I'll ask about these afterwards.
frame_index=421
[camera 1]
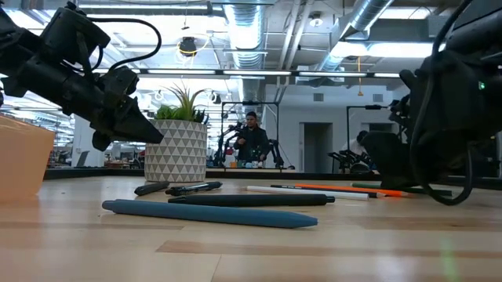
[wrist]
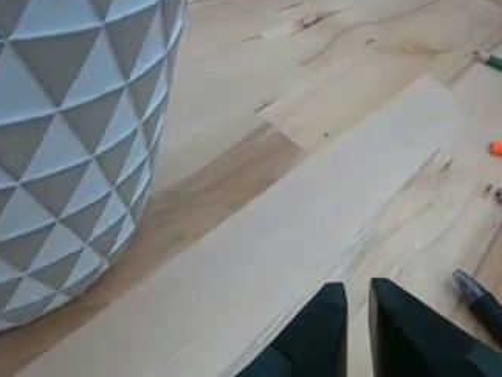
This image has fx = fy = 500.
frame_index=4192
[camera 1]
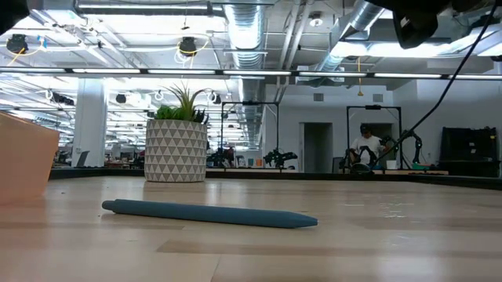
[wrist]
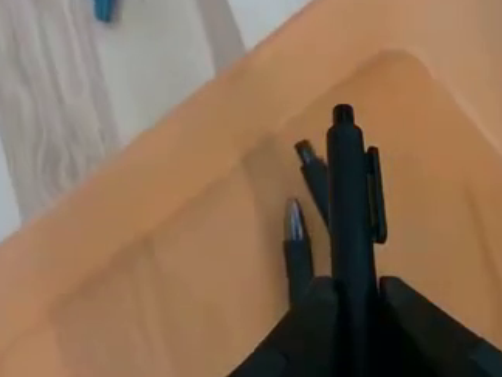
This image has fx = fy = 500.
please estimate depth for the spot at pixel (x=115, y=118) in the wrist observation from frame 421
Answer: 4.8 inches
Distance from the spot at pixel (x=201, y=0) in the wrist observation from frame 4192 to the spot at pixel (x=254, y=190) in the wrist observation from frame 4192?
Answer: 3.2 inches
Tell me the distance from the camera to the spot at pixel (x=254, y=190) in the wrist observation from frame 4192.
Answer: 8.1 inches
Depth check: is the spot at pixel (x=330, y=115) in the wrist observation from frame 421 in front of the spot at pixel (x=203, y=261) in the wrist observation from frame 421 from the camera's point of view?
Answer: no
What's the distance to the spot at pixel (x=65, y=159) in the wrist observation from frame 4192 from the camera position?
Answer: 8.4 inches
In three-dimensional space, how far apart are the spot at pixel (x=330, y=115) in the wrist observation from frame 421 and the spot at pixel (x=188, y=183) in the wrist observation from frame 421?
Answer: 4.1 inches
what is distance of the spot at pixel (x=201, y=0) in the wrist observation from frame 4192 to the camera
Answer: 8.5 inches
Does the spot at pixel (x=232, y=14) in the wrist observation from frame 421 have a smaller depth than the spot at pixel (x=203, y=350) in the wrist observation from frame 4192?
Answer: no
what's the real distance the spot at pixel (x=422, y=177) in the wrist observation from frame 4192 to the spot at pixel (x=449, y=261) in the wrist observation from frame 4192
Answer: 1.4 inches
